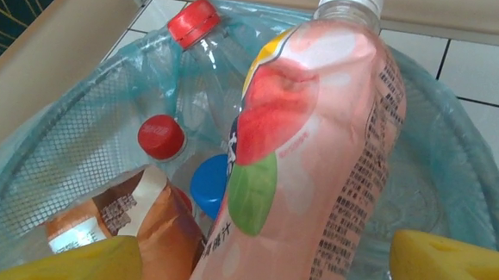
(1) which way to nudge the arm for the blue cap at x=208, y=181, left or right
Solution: left
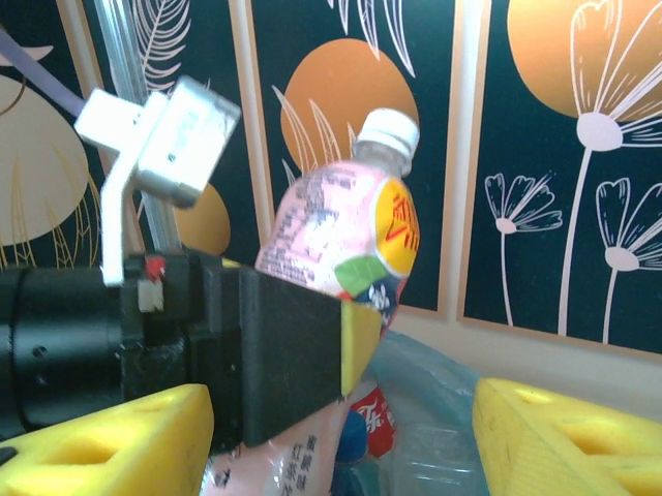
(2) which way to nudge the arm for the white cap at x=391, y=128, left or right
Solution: right
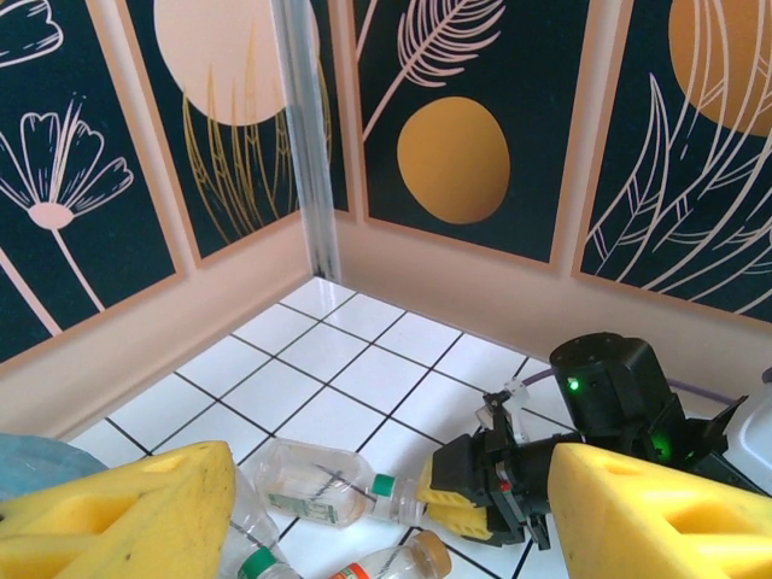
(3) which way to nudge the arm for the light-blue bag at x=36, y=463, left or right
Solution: left
